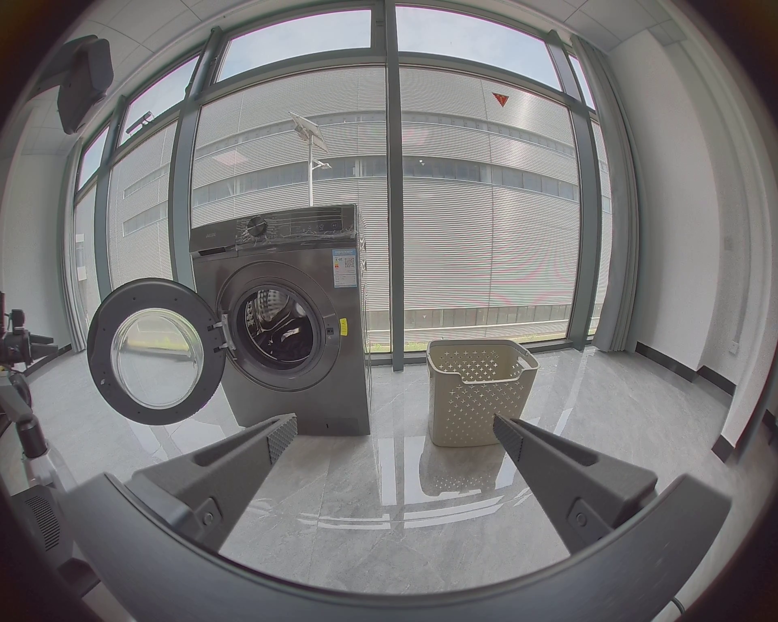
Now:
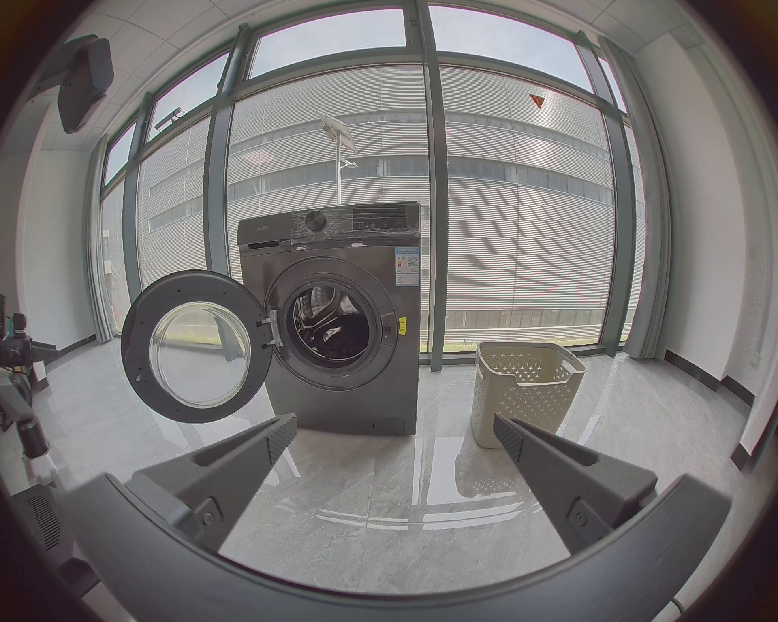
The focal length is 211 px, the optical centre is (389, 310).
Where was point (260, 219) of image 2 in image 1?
[213, 225]
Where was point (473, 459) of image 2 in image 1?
[429, 458]
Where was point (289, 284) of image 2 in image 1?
[236, 289]
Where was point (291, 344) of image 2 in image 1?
[243, 347]
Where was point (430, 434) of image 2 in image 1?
[385, 433]
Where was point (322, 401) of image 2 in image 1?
[276, 403]
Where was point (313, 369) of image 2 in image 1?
[265, 371]
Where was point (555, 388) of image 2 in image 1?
[506, 386]
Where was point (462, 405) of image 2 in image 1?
[422, 404]
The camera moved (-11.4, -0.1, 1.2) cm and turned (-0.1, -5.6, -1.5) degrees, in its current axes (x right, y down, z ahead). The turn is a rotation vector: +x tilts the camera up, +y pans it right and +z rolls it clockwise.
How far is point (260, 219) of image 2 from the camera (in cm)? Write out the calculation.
Same point in image 1: (213, 225)
Lens distortion: too large to triangulate
Depth by eye ≈ 56.1 cm
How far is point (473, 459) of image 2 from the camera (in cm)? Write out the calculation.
Same point in image 1: (429, 458)
Lens distortion: too large to triangulate
Depth by eye ≈ 62.6 cm
